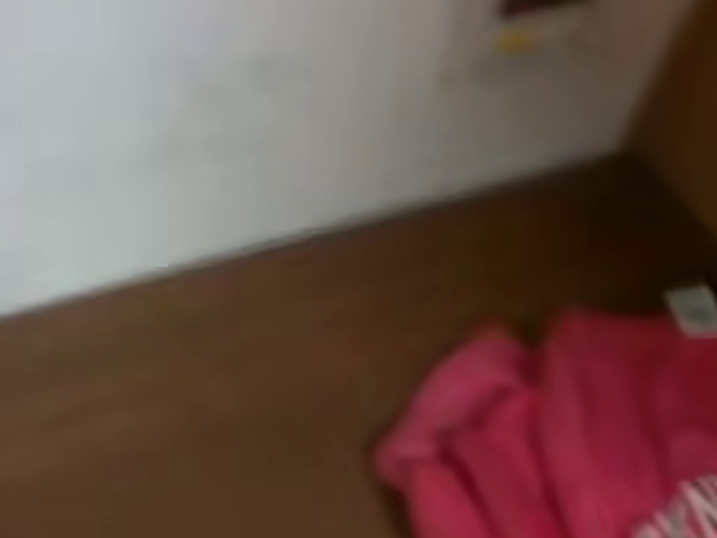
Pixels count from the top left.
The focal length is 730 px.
range the bunched orange-red cotton T-shirt at column 606, row 467 to the surface at column 480, row 122	30.4 cm
distance camera to the surface at column 278, row 494	51.7 cm
the bunched orange-red cotton T-shirt at column 606, row 467 camera depth	52.7 cm
camera-to-surface at column 664, row 431 distance	55.0 cm
deeper of the surface at column 480, row 122 and the surface at column 671, row 460	the surface at column 480, row 122
viewer distance to the surface at column 505, row 375	56.9 cm
